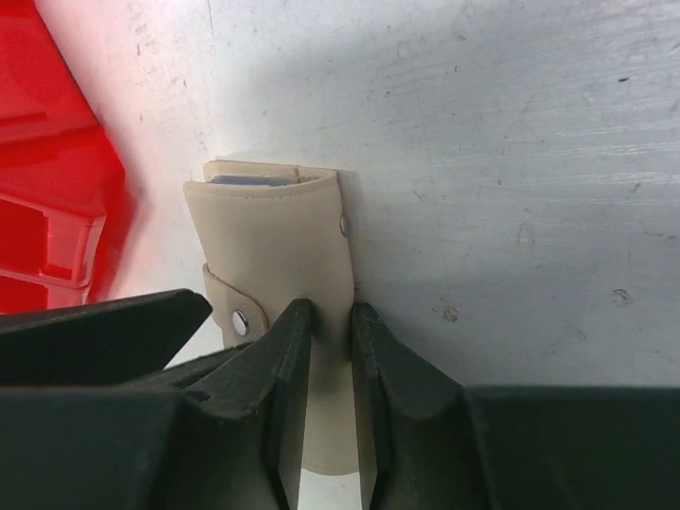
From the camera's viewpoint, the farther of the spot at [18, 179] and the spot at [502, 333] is the spot at [18, 179].
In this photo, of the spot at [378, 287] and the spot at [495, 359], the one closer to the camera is the spot at [495, 359].
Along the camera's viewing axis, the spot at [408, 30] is four inches out.
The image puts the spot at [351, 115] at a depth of five inches.
